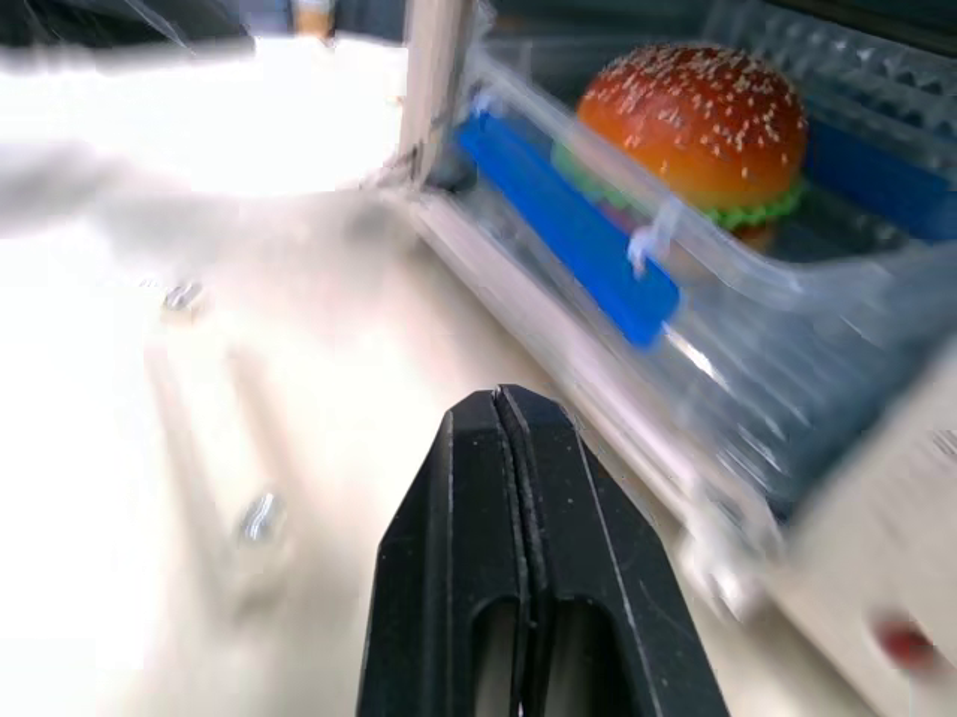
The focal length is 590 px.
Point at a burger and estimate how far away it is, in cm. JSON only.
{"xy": [693, 120], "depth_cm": 22.4}
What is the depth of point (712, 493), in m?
0.168
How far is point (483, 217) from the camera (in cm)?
28.5
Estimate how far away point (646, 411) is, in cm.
19.2
